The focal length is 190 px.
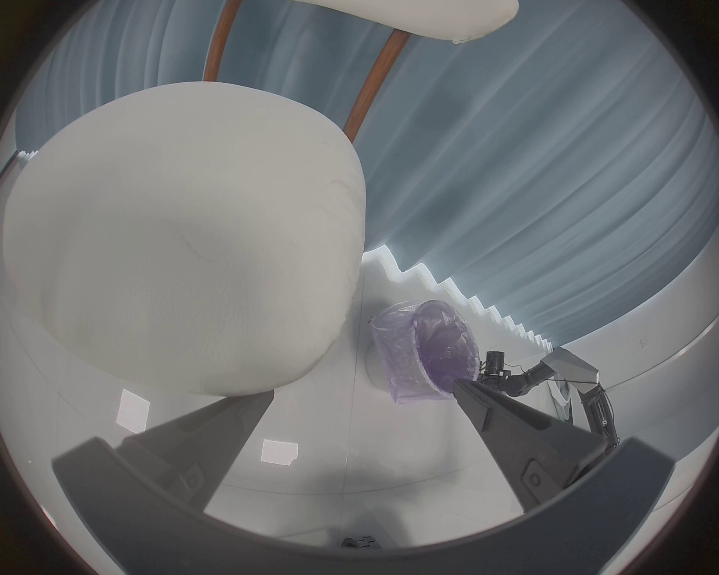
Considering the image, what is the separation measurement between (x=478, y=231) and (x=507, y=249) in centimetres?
14.3

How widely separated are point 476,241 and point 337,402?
0.796 m

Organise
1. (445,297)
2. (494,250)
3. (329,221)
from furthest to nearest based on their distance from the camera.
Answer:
(445,297) → (494,250) → (329,221)

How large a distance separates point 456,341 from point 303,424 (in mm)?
475

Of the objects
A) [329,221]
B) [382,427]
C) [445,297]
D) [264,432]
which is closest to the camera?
[329,221]

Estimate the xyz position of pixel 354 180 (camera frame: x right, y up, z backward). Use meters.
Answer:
(-0.006, 0.120, -0.198)

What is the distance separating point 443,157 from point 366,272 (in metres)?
0.481

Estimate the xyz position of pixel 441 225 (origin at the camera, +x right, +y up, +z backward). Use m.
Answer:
(0.307, 0.235, -0.672)

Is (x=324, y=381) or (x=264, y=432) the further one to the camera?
(x=324, y=381)

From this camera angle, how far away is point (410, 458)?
49.9cm

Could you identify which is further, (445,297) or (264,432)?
(445,297)

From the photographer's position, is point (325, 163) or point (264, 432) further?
point (264, 432)

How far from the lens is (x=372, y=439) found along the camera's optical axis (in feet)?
1.612

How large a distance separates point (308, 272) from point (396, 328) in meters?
0.380

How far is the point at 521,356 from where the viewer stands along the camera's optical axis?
1.000 m

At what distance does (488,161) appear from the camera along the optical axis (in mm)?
462

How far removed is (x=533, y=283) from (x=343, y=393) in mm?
986

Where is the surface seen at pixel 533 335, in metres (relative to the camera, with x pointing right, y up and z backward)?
(1.394, -0.379, -1.209)

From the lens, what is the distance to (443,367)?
0.467 meters

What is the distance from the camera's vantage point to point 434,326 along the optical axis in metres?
0.474

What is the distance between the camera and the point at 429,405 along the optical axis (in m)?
0.599

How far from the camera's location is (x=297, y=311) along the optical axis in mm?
107

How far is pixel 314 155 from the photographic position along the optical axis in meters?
0.174
